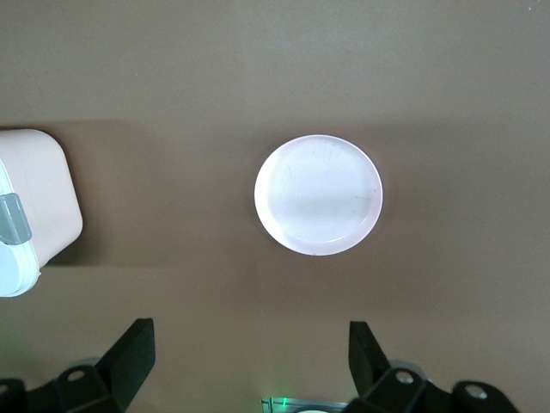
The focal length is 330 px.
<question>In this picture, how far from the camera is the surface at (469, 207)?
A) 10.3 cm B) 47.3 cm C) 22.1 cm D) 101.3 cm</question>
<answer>B) 47.3 cm</answer>
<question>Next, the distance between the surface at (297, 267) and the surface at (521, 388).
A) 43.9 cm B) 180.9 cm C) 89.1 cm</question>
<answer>A) 43.9 cm</answer>
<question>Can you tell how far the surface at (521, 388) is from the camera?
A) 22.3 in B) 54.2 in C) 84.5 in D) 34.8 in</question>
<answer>A) 22.3 in</answer>
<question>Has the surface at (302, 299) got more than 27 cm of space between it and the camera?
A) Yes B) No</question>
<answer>A) Yes</answer>
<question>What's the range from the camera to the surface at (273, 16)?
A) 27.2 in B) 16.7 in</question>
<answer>B) 16.7 in</answer>
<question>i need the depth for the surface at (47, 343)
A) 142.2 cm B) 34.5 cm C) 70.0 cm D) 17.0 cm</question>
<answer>C) 70.0 cm</answer>
